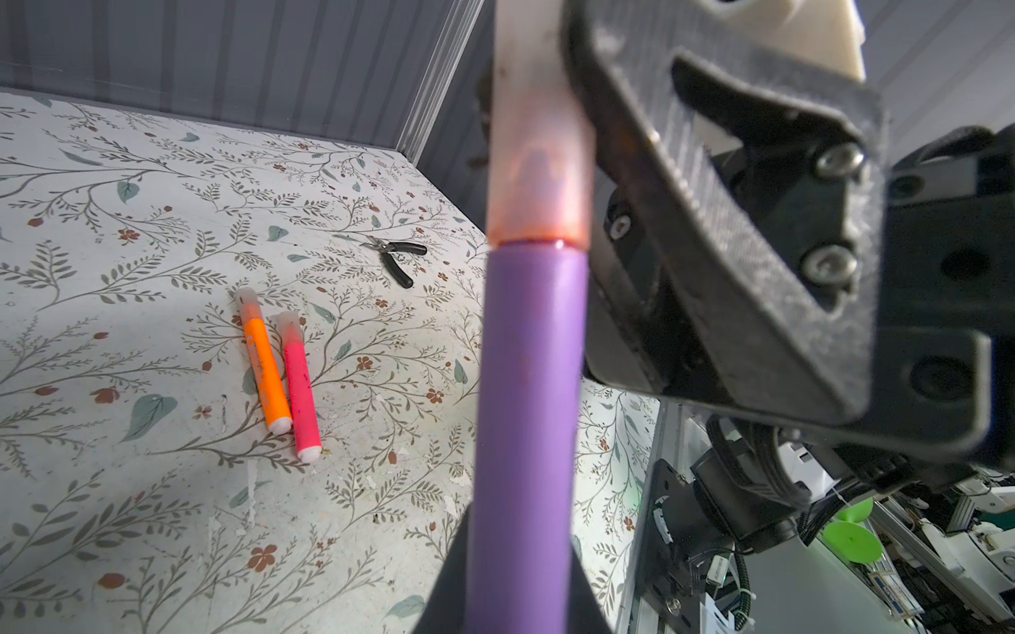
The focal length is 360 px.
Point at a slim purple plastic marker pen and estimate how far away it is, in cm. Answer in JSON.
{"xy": [530, 390], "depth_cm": 4.9}
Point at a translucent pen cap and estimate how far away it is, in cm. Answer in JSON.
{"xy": [291, 331], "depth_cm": 31.1}
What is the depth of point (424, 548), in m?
0.26
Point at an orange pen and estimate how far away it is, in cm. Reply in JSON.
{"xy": [258, 344], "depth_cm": 28.6}
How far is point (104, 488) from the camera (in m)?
0.20
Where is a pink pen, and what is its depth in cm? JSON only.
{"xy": [301, 394], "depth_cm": 27.7}
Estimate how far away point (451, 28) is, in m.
0.69
